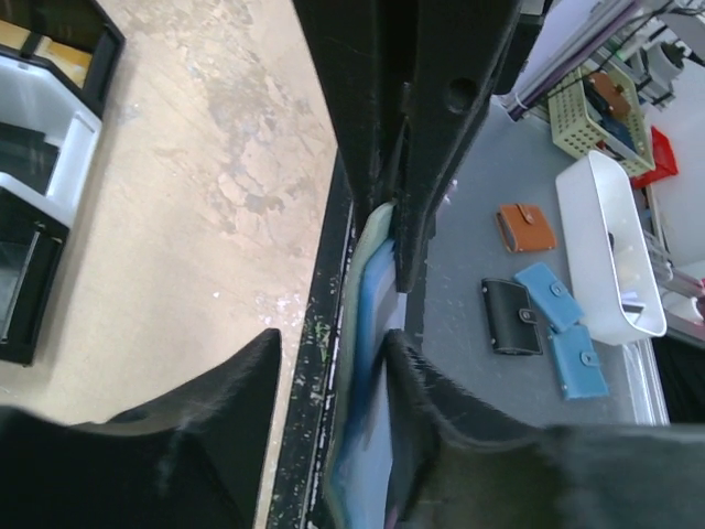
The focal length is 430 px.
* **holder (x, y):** (366, 331)
